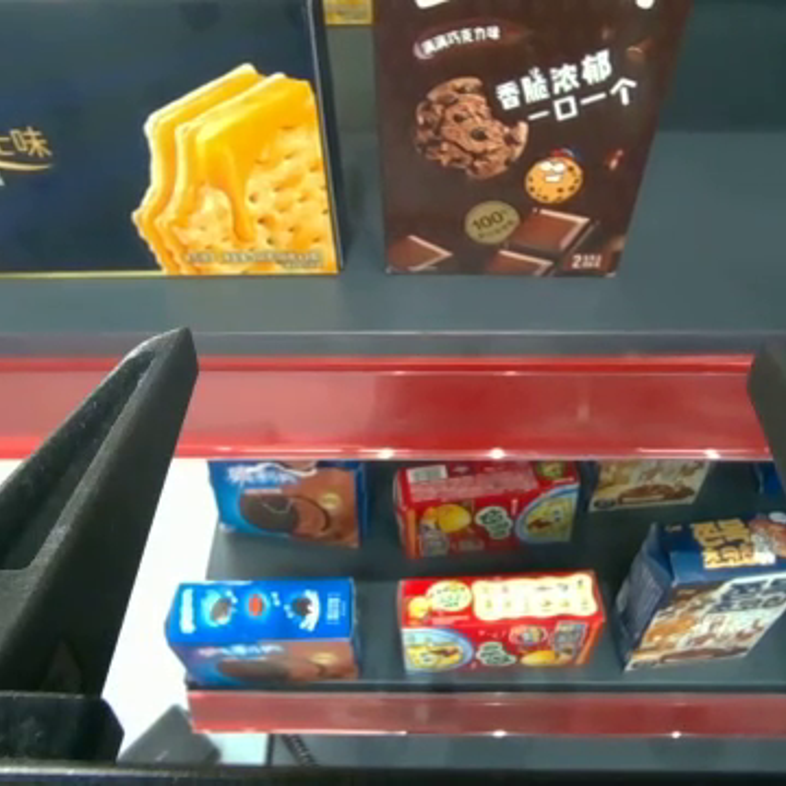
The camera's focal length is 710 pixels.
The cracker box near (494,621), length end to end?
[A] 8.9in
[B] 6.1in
B

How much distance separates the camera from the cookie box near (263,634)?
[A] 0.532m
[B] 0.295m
A

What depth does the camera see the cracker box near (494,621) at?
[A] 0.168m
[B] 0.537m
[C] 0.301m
B

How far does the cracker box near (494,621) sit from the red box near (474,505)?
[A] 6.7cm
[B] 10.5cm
B

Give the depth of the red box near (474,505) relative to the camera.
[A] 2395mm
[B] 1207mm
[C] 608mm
C

